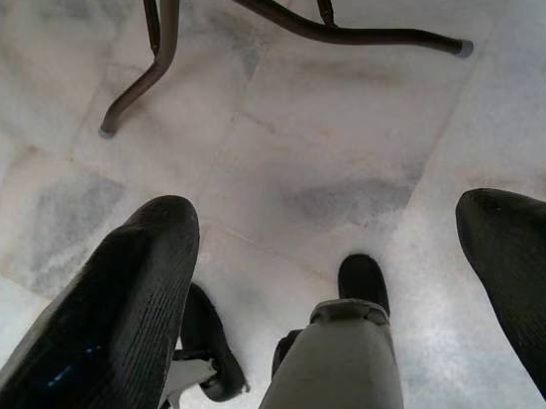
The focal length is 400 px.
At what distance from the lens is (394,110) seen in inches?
24.65

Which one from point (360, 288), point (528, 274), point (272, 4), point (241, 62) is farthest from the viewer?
point (241, 62)

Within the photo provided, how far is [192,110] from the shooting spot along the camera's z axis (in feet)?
2.30

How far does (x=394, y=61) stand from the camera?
2.069ft

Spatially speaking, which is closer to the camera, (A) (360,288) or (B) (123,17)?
(A) (360,288)

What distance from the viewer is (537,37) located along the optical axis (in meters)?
0.59

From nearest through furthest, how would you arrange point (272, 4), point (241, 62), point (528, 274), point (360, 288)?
point (528, 274)
point (272, 4)
point (360, 288)
point (241, 62)

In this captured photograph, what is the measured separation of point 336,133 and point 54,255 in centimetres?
55.2

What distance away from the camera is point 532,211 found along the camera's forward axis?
2.98 inches

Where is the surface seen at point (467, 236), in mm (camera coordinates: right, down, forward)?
(49, 8, 99)

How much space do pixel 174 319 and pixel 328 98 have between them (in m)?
0.61

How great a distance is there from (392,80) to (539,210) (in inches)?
23.88

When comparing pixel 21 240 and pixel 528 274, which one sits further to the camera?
pixel 21 240

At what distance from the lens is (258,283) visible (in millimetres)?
657

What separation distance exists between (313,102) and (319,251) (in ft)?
0.80

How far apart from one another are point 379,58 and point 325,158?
186 millimetres

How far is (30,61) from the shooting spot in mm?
824

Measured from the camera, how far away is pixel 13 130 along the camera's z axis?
31.54 inches

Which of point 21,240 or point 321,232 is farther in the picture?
point 21,240

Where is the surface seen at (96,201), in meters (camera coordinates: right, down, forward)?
(-0.318, -0.006, 0.734)

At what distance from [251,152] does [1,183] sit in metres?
0.51

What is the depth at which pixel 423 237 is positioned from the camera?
23.85 inches

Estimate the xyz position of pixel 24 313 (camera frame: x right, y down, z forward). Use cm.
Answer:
(-45.4, 19.9, 75.4)
